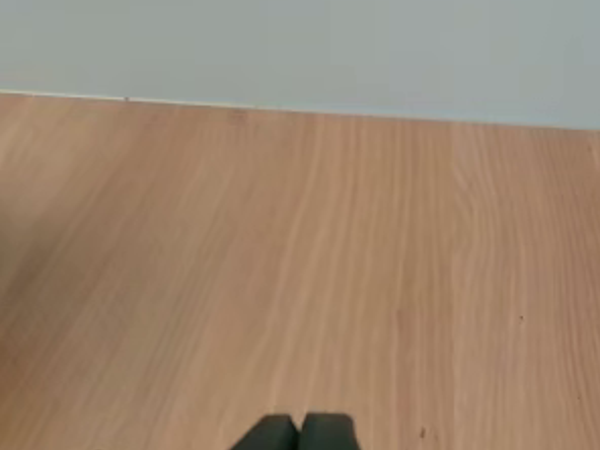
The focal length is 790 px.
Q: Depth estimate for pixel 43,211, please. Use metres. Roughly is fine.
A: 0.40 m
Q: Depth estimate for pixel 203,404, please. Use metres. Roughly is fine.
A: 0.29 m
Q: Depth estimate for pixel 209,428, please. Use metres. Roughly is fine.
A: 0.28 m
